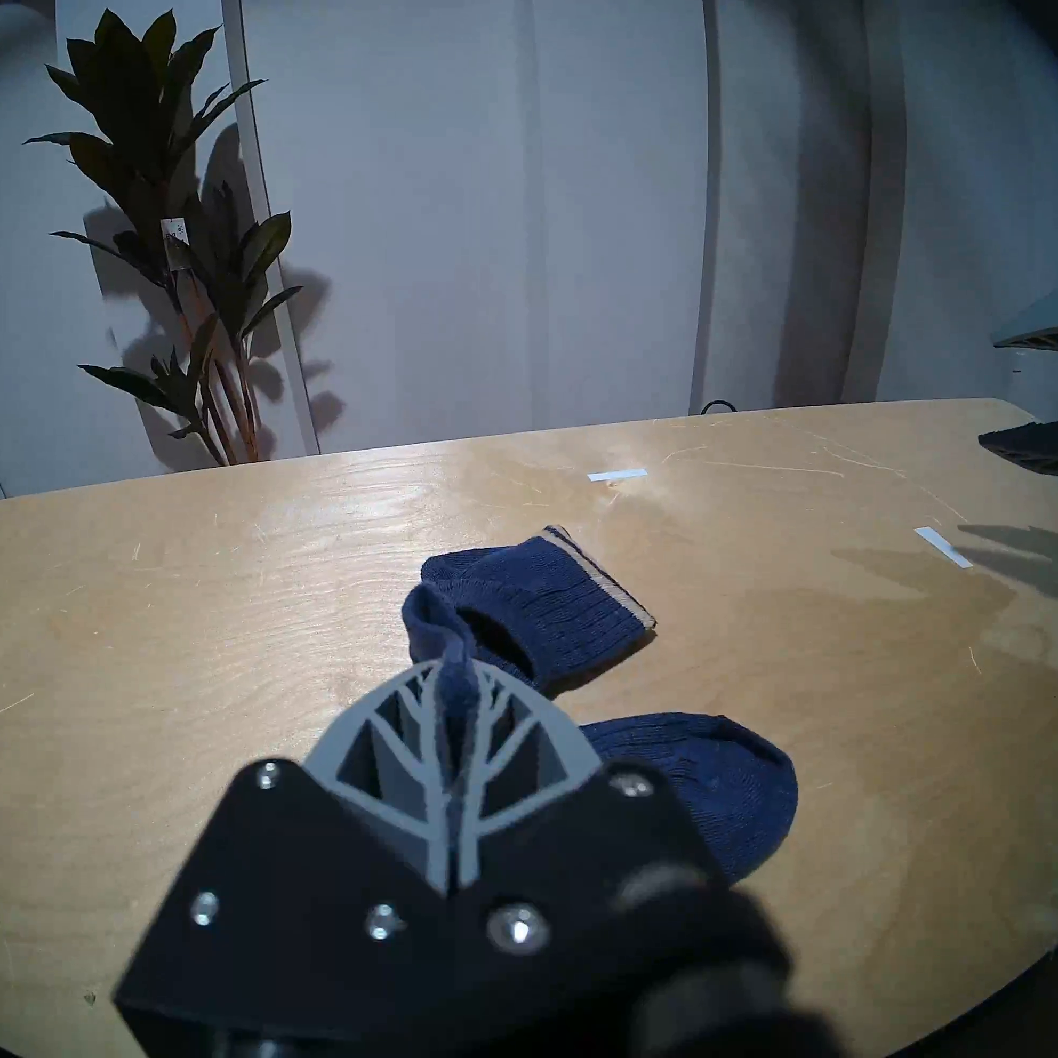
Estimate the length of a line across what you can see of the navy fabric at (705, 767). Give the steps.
Real size ≈ 6.3 cm
Edge pixels: (650, 714), (782, 841)
Apparent size = sqrt((782 - 650)^2 + (841 - 714)^2) = 183 px
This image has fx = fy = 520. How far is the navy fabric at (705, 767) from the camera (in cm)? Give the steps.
Distance = focal length * real size / apparent size = 520 * 6.3 / 183 = 17.9 cm
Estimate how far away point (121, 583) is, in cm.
32.2
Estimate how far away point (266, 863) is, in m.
0.060
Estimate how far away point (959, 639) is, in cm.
21.6
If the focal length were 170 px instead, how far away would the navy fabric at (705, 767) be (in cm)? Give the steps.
Distance = focal length * real size / apparent size = 170 * 6.3 / 183 = 5.9 cm
